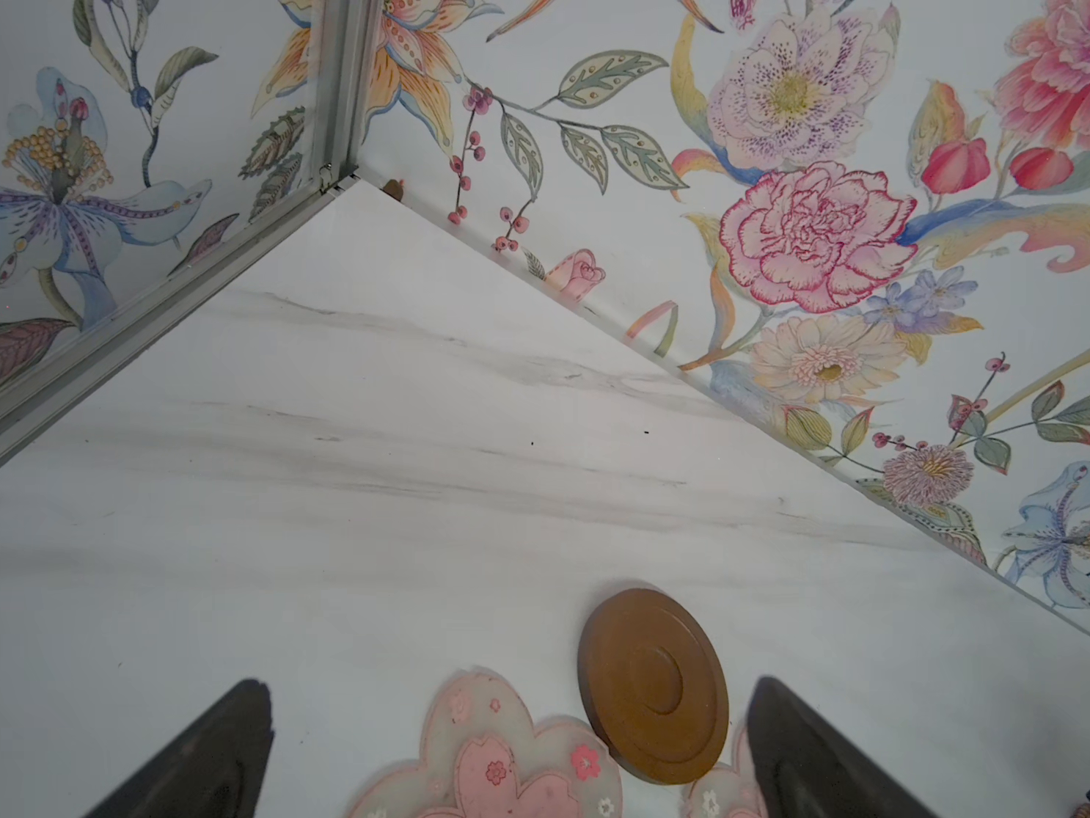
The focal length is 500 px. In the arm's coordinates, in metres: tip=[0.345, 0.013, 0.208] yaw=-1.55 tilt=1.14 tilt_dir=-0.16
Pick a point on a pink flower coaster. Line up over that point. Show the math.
Pink flower coaster: pixel (505, 805)
Where the gripper would land: (354, 782)
Offset right in the image: about 0.080 m
Offset up in the image: about -0.009 m
Image right, in the arm's axes = (cos(yaw), sin(yaw)) = (cos(-1.55), sin(-1.55)) = (0.021, -1.000)
Image up, in the arm's axes = (-sin(yaw), cos(yaw)) = (1.000, 0.021)
Move = offset right * image right + offset up * image up = 0.080 * (0.021, -1.000) + (-0.009) * (1.000, 0.021) = (-0.007, -0.080) m
Target = tip + move = (0.345, 0.013) + (-0.007, -0.080) = (0.338, -0.067) m
Length of the move = sqrt((-0.007)^2 + (-0.080)^2) = 0.080 m
Already lined up (within 0.02 m)? 0.080 >= 0.02, so no
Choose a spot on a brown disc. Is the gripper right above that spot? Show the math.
Brown disc: pixel (646, 662)
Where the gripper would land: (354, 782)
Offset right in the image: about 0.178 m
Offset up in the image: about 0.064 m
Image right, in the arm's axes = (cos(yaw), sin(yaw)) = (cos(-1.55), sin(-1.55)) = (0.021, -1.000)
Image up, in the arm's axes = (-sin(yaw), cos(yaw)) = (1.000, 0.021)
Move = offset right * image right + offset up * image up = 0.178 * (0.021, -1.000) + 0.064 * (1.000, 0.021) = (0.068, -0.177) m
Target = tip + move = (0.345, 0.013) + (0.068, -0.177) = (0.413, -0.164) m
Length of the move = sqrt(0.068^2 + (-0.177)^2) = 0.190 m
Lined up (within 0.02 m)? 0.190 >= 0.02, so no
